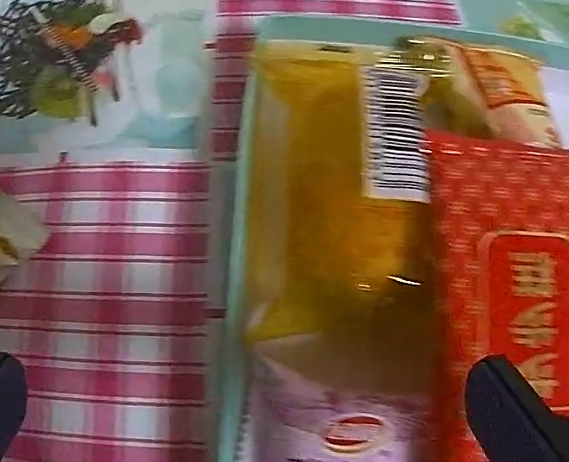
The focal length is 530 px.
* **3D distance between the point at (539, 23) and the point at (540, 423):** 9.3 inches
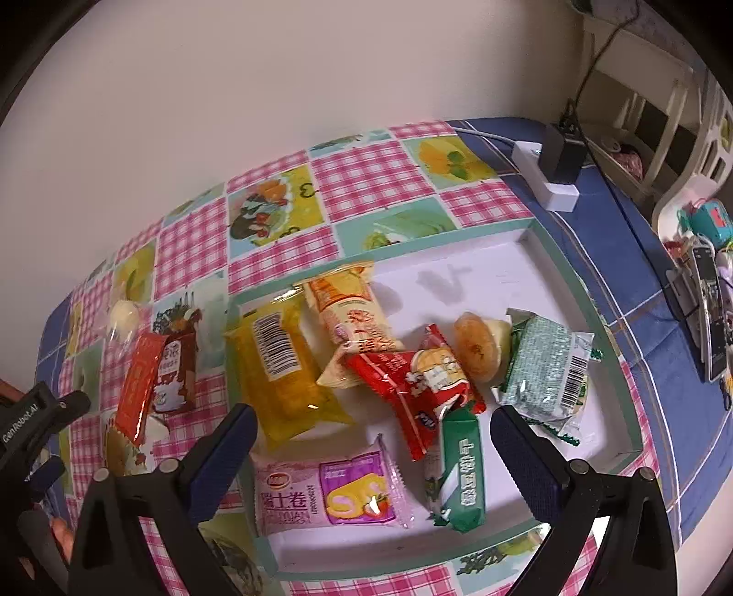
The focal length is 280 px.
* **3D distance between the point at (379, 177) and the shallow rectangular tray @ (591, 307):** 10.3 inches
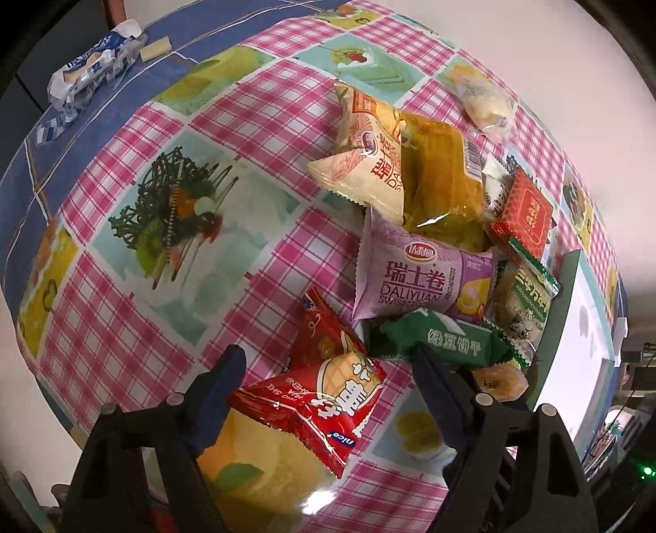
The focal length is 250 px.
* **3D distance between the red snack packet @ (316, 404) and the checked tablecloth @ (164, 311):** 3.7 inches
